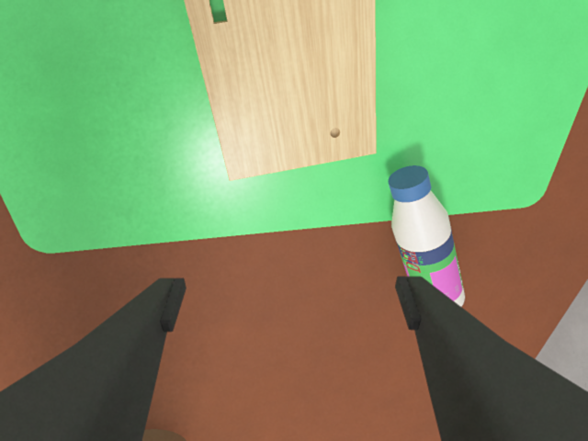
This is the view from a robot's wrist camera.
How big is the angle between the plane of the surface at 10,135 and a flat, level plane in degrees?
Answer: 0
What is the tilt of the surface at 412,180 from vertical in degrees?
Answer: 0
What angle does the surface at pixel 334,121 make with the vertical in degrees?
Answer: 90
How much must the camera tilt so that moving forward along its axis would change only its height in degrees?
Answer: 34
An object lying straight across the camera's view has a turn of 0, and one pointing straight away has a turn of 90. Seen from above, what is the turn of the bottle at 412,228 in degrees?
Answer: 67
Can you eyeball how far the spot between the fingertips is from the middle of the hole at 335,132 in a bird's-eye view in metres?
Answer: 0.06
